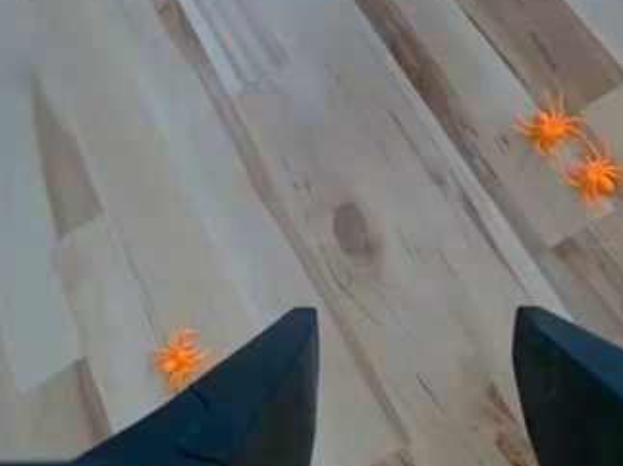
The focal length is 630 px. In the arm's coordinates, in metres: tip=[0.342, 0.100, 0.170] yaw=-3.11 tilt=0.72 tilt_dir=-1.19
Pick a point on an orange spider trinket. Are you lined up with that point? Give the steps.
Orange spider trinket: pixel (596, 178)
Spot straight below the gripper: (508, 389)
Error right in the picture ≈ 0.046 m
Error up in the picture ≈ 0.095 m
Picture right, in the arm's axes = (cos(yaw), sin(yaw)) = (cos(-3.11), sin(-3.11)) = (-1.000, -0.032)
Picture up, in the arm's axes = (-sin(yaw), cos(yaw)) = (0.032, -1.000)
Move = error right · picture right + error up · picture up = 0.046 · (-1.000, -0.032) + 0.095 · (0.032, -1.000) = (-0.043, -0.096) m
New position = tip + move = (0.342, 0.100) + (-0.043, -0.096) = (0.299, 0.004) m
Distance to move = √((-0.043)² + (-0.096)²) = 0.105 m
Lined up (within 0.02 m)? 0.105 ≥ 0.02, so no
